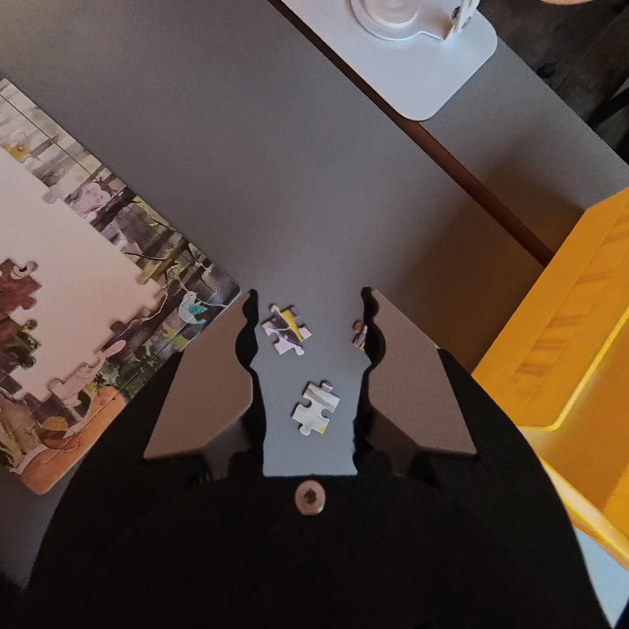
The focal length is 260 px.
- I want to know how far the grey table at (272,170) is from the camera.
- About 25.0 centimeters
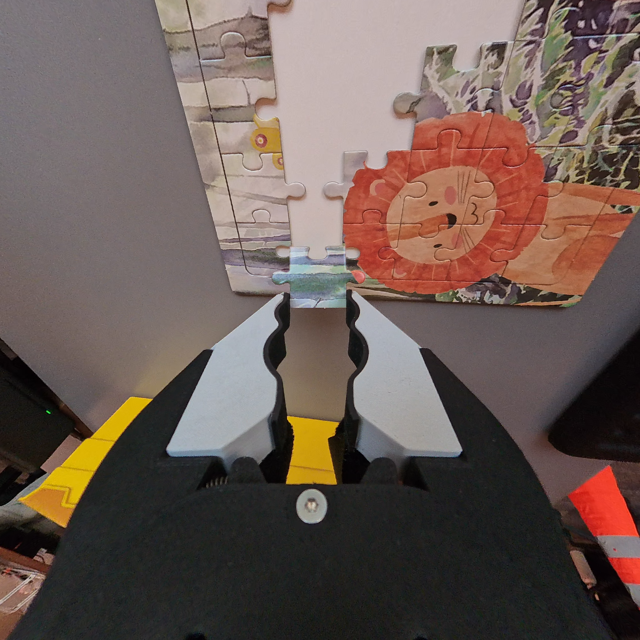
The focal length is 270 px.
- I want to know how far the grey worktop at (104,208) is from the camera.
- About 16.0 centimeters
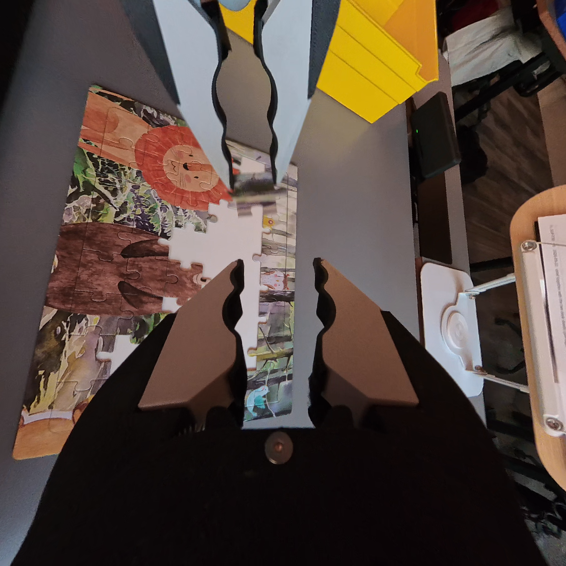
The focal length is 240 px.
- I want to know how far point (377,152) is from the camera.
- About 39.6 centimeters
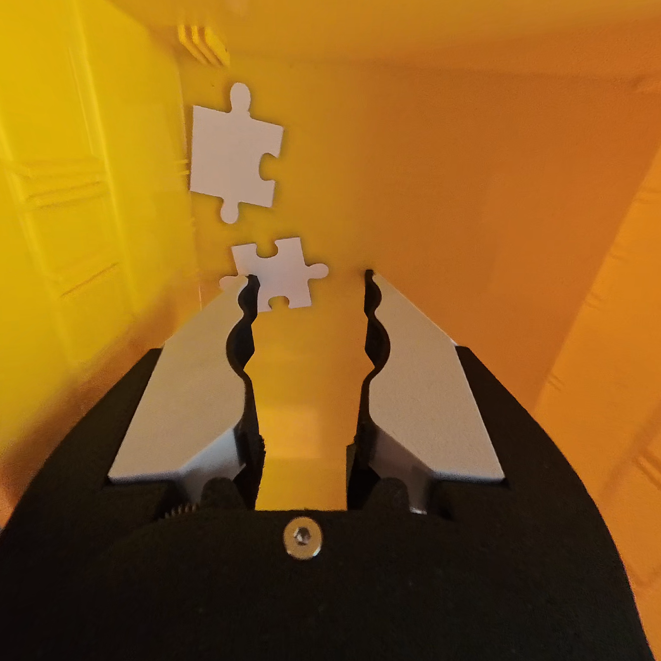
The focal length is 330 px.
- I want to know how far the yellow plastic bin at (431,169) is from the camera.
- About 13.1 centimeters
